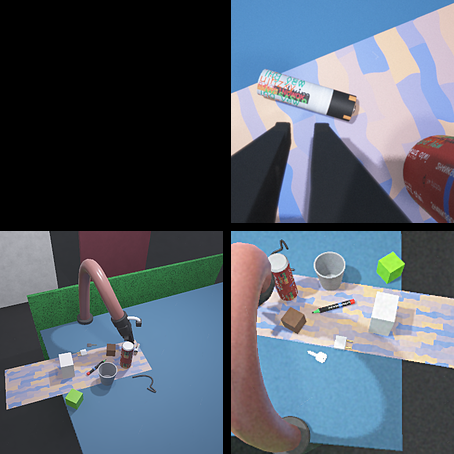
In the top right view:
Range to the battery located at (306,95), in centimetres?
Approximately 16.0 centimetres.
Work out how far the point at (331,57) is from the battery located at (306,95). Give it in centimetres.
Approximately 3.8 centimetres.
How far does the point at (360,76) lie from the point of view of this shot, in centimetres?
18.2 centimetres.
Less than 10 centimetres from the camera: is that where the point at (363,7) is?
No.
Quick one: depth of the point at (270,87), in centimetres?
Around 15.8 centimetres.
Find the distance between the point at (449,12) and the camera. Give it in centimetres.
It's 18.8 centimetres away.
